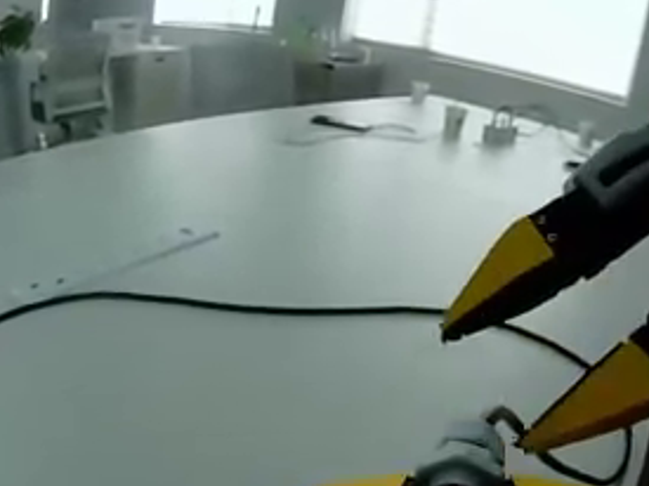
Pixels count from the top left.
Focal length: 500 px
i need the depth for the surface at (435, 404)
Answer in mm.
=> 404 mm
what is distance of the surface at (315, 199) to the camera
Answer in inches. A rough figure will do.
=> 33 in
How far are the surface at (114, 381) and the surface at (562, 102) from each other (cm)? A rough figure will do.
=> 247 cm
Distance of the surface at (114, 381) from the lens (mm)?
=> 404 mm
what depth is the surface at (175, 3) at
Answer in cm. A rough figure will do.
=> 426 cm
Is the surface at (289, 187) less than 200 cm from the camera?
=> yes
